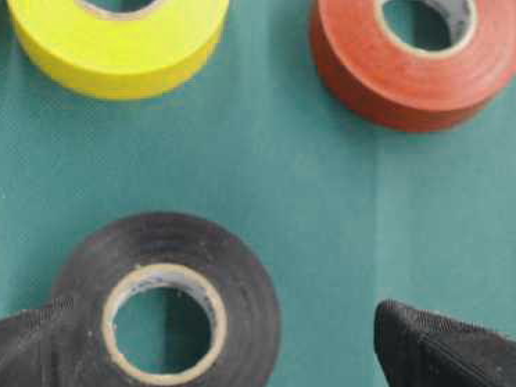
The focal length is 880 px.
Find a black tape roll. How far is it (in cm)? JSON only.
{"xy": [150, 251], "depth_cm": 26.2}
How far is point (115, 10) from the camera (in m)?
0.300
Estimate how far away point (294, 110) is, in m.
0.299
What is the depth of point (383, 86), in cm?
28.5
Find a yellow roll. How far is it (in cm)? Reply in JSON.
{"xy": [104, 54], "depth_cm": 27.7}
